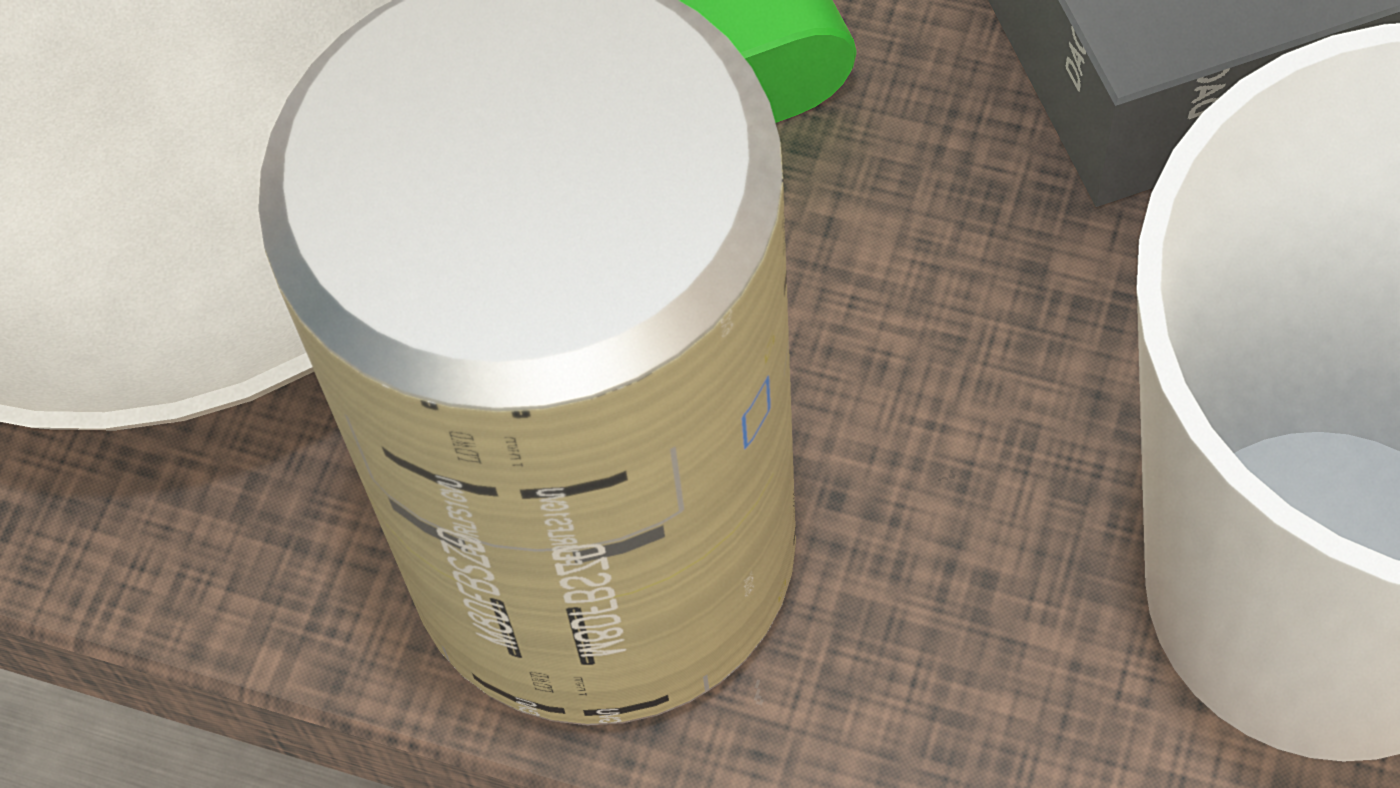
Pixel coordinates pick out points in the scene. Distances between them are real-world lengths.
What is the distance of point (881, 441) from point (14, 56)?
0.18m

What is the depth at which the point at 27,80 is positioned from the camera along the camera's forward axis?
438 millimetres

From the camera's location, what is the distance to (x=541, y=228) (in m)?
0.28

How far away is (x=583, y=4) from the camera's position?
293 millimetres

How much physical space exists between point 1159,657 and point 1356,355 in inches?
2.32

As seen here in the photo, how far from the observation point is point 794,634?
38.2 centimetres

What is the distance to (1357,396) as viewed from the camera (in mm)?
381

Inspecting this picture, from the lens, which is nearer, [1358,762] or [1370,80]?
[1370,80]

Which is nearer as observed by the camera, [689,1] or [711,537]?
[711,537]

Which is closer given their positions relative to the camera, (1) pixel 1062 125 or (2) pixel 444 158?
(2) pixel 444 158

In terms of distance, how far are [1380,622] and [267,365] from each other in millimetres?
194

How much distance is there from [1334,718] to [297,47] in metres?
0.23

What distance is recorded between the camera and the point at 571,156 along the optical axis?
0.928ft

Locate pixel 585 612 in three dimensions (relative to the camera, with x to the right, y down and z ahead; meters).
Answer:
(-0.017, 0.032, 0.329)

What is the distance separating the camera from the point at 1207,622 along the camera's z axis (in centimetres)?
33.7

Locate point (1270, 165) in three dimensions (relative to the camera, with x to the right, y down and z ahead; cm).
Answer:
(8.1, -3.3, 32.6)

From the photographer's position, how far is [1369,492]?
38.4 cm

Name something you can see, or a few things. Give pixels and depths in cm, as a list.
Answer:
- can (552, 334): 27.1 cm
